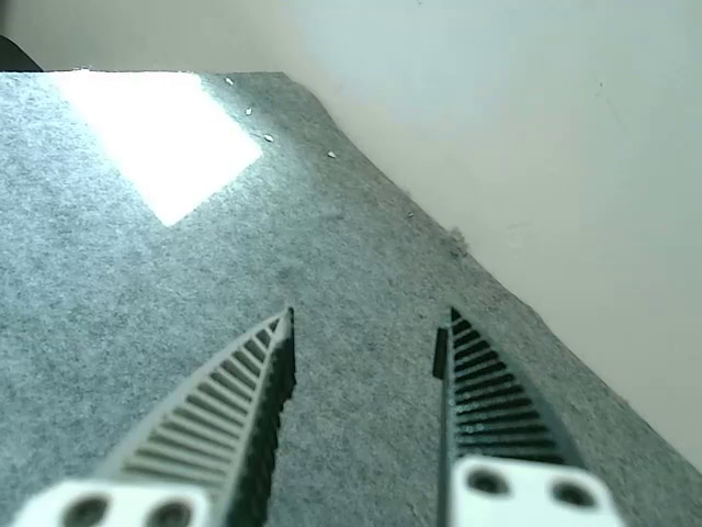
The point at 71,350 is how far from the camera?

Roughly 26.1 centimetres.

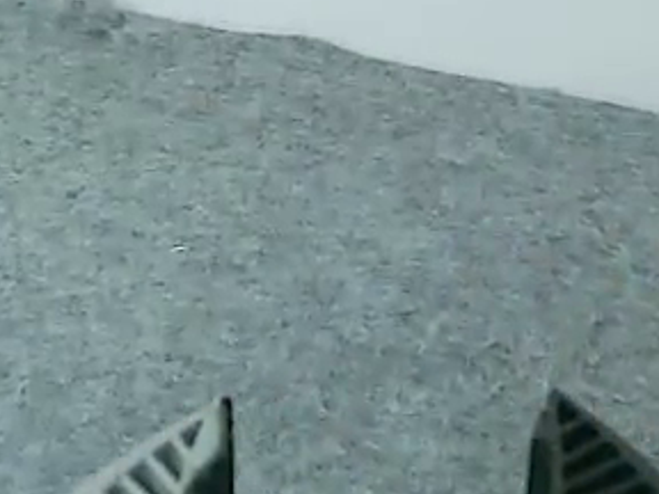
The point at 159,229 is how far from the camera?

Roughly 37.4 centimetres.

